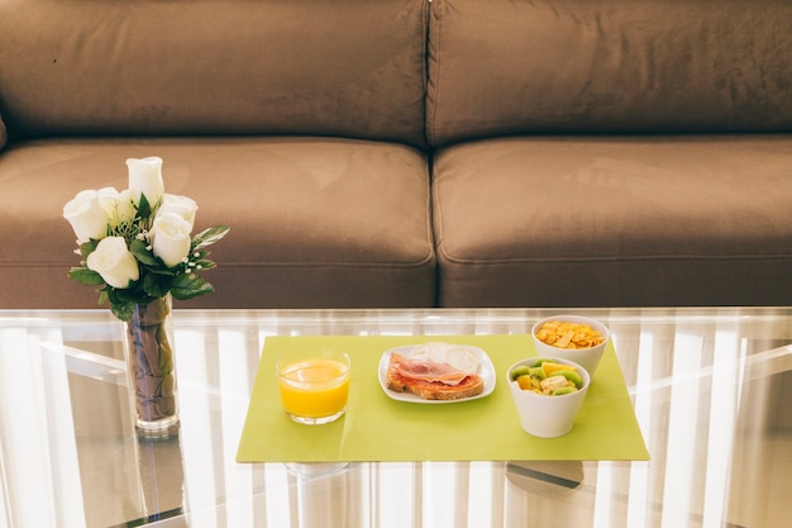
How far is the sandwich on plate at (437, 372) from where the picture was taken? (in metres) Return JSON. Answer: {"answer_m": 1.66}
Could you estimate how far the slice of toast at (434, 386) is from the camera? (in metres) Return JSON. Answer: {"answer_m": 1.64}
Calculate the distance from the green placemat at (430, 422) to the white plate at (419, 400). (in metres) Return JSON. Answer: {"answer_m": 0.03}
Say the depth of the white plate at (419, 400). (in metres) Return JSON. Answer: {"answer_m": 1.63}
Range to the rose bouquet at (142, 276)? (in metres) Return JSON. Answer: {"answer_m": 1.55}
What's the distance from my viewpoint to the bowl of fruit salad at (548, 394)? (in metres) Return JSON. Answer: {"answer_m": 1.55}
